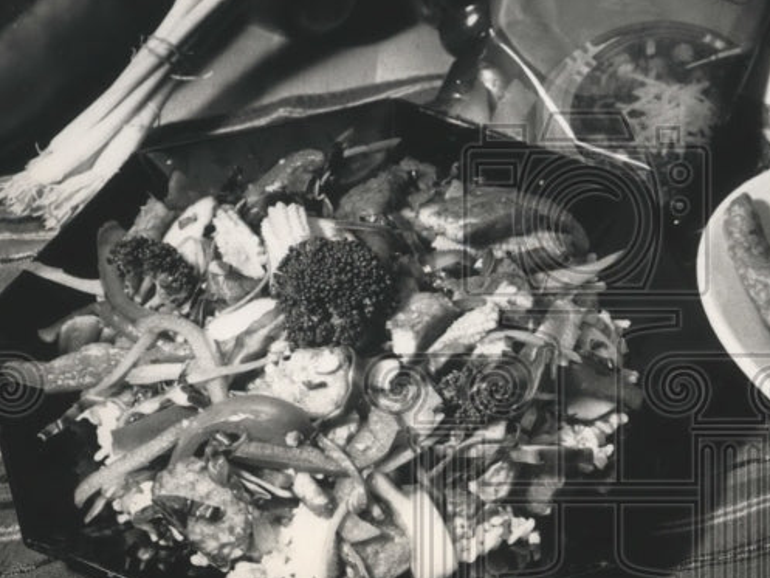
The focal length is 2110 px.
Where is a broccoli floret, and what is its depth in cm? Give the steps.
Location: (333, 293)
Edges: (273, 276), (392, 310)
Span in the image = sqrt((392 - 273)^2 + (310 - 276)^2) = 124 px
Physical span ≈ 4.2 cm
Distance = focal length * physical span / span in the image = 2110 * 4.2 / 124 = 71.5 cm
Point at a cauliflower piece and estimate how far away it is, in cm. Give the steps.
Location: (309, 378)
Edges: (251, 381), (352, 380)
Span in the image = sqrt((352 - 251)^2 + (381 - 380)^2) = 101 px
Physical span ≈ 3.3 cm
Distance = focal length * physical span / span in the image = 2110 * 3.3 / 101 = 68.9 cm
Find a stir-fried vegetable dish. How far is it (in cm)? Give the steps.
Location: (344, 374)
Edges: (37, 383), (623, 350)
Span in the image = sqrt((623 - 37)^2 + (383 - 350)^2) = 587 px
Physical span ≈ 19.8 cm
Distance = focal length * physical span / span in the image = 2110 * 19.8 / 587 = 71.2 cm
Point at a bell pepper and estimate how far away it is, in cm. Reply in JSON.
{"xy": [2, 5], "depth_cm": 84.3}
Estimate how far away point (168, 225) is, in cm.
76.3
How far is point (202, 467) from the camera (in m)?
0.683
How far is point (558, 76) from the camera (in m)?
0.842
